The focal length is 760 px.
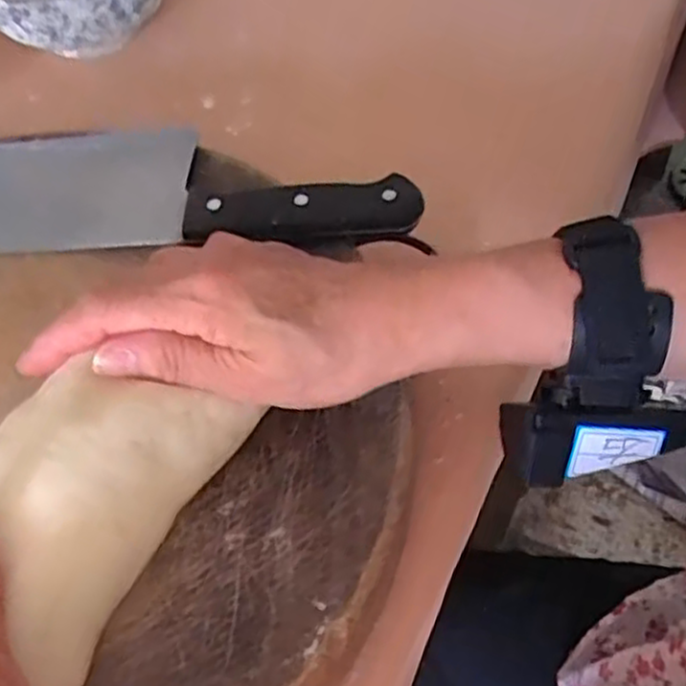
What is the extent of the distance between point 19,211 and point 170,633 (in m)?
0.24

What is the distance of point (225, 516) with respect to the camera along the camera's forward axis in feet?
0.96

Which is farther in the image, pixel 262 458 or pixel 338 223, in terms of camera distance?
pixel 338 223

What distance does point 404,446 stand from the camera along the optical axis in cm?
30.3

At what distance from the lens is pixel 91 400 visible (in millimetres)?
263

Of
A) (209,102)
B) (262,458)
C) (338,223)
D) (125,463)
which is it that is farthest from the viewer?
(209,102)

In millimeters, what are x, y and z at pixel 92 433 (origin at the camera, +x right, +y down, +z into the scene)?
(-81, 31, 254)

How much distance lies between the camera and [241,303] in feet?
0.89

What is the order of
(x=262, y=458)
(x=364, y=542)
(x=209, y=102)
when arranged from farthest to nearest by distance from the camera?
(x=209, y=102) > (x=262, y=458) > (x=364, y=542)

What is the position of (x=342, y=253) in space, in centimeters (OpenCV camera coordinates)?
(0.1, -4.2, 37.2)

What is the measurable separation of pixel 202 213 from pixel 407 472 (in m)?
0.16

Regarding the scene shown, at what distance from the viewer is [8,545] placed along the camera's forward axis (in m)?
0.23

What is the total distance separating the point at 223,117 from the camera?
19.98 inches

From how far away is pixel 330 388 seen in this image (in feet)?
0.92

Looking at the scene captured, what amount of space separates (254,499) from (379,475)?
5.0cm

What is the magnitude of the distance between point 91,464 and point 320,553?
8.7 cm

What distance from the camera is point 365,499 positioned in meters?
0.29

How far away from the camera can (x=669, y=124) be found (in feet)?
3.20

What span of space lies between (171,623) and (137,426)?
0.235ft

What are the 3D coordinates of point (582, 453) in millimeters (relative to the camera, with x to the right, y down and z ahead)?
(99, 46, 300)

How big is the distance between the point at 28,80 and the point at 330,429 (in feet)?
1.15

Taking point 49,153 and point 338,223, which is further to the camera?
point 49,153
